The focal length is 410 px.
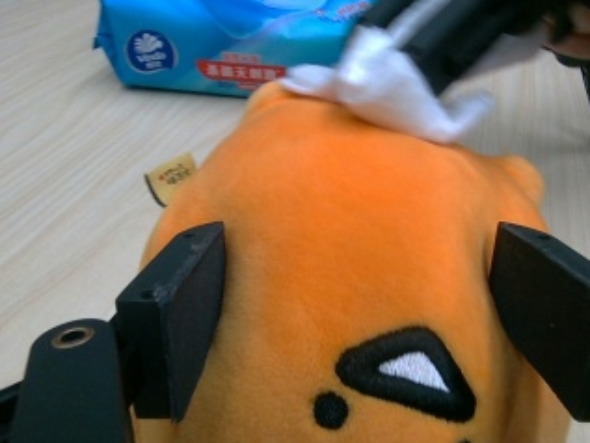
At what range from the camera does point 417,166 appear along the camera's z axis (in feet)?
0.333

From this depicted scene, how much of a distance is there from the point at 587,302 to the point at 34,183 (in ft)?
0.860

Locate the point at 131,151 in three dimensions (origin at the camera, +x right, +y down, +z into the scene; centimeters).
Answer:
(-10.0, -4.3, 25.7)

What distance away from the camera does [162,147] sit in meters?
0.260

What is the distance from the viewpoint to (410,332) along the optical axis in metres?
0.069

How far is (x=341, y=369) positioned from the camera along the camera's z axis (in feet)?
0.224

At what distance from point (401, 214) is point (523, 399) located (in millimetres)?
43

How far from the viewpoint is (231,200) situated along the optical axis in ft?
0.304

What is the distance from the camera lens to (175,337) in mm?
68

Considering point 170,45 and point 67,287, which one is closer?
point 67,287

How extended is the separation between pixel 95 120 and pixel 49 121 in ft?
0.096

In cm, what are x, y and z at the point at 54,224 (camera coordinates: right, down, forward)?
(-12.2, 0.1, 21.5)

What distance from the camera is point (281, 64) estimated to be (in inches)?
10.72

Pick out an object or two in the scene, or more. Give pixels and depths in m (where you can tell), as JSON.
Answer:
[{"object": "plush", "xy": [348, 229], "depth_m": 0.080}, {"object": "small tan tag", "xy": [170, 179]}, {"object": "wipe", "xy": [386, 93], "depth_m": 0.104}]

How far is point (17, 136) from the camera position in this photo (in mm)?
266

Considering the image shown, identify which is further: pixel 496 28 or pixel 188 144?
pixel 188 144

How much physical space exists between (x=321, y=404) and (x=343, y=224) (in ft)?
0.110

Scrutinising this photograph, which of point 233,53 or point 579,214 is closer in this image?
point 579,214
